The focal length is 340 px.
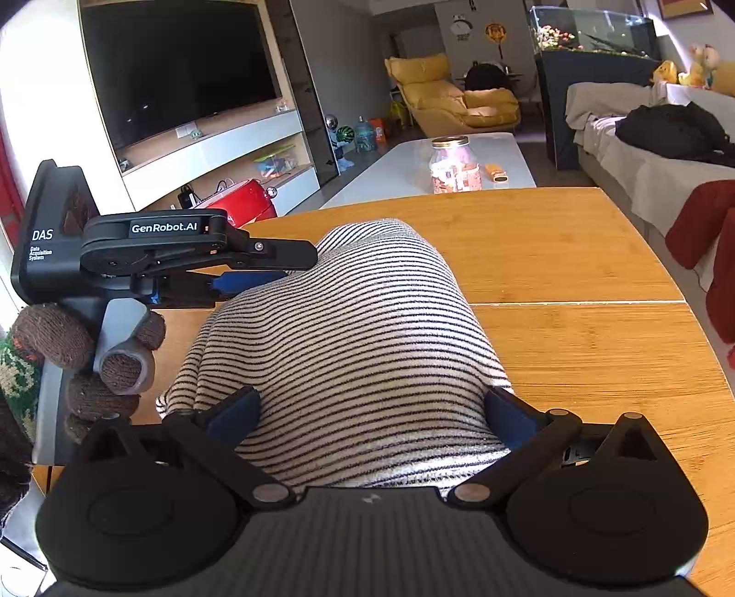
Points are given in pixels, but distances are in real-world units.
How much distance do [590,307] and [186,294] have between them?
292mm

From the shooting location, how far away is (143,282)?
0.179 m

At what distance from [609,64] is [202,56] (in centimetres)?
270.6

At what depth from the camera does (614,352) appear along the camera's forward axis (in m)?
0.173

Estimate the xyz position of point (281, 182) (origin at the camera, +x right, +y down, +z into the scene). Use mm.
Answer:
(-669, -971, 2389)

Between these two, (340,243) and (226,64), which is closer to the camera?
(340,243)

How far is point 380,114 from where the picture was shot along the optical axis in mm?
4827

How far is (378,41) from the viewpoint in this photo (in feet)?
14.663

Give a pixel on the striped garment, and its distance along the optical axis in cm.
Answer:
(358, 349), 13.1 cm

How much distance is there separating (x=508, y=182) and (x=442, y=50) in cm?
582.3

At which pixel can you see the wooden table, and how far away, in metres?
[573,276], 0.243 metres

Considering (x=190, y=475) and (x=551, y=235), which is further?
(x=551, y=235)

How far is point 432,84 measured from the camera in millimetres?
2291

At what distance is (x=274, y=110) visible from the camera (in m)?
2.363

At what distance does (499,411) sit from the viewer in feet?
0.333

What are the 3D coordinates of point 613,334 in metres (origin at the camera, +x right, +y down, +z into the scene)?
(0.159, 0.014, 0.184)

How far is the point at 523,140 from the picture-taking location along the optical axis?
2.956 metres

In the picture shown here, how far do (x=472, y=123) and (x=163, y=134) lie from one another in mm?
1928

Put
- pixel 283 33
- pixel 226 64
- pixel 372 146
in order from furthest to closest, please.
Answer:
pixel 372 146 > pixel 283 33 > pixel 226 64
